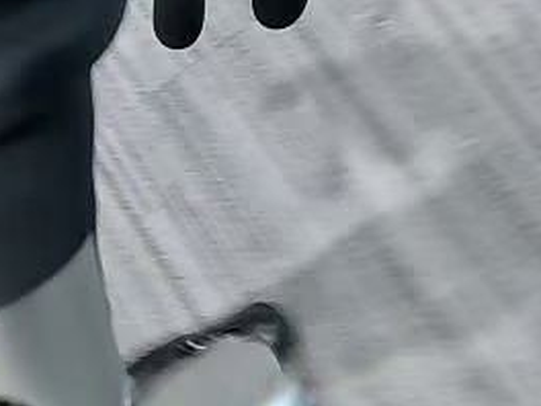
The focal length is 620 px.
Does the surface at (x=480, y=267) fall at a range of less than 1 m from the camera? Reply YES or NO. YES
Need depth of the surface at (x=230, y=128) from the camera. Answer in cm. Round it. The depth is 54 cm.
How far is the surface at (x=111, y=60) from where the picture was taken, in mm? About 547 mm from the camera.
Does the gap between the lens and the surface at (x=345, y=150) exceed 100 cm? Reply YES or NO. NO
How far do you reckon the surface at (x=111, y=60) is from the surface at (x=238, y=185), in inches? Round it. I'd say 6 in.
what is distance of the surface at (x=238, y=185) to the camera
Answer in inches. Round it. Somewhere near 21 in.
